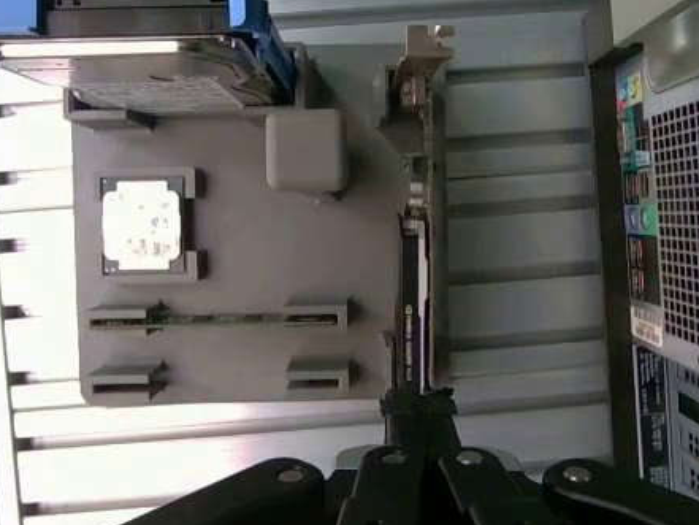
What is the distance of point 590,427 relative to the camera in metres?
0.374

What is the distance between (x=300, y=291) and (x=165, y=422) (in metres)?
0.116

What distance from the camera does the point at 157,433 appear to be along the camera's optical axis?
15.36 inches

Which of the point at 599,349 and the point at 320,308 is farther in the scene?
the point at 599,349

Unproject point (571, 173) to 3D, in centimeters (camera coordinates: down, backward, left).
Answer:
(-5.3, -36.3, -13.2)

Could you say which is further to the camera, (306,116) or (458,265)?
(458,265)

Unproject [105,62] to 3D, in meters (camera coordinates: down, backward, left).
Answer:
(-0.074, -0.230, 0.090)

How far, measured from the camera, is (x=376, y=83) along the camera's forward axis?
1.102 feet

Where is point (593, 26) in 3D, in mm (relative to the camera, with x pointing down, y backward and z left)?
(-131, -330, -135)

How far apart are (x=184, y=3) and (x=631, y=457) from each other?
0.335 m

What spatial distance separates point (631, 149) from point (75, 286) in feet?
1.075

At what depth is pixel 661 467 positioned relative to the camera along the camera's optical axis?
359 millimetres

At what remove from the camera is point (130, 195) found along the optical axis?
13.93 inches

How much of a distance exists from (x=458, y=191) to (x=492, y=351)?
0.098m

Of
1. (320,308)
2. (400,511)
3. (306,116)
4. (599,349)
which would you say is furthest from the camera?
(599,349)

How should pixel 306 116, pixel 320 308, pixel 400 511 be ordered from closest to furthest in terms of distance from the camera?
pixel 400 511 → pixel 306 116 → pixel 320 308

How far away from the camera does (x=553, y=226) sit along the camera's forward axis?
14.41 inches

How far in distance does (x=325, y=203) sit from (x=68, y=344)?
17.7cm

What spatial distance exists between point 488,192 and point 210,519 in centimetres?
30.4

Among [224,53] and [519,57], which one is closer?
[224,53]

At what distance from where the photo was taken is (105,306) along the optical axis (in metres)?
0.365

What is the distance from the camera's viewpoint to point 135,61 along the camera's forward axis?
0.757ft

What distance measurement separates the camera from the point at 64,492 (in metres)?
0.396
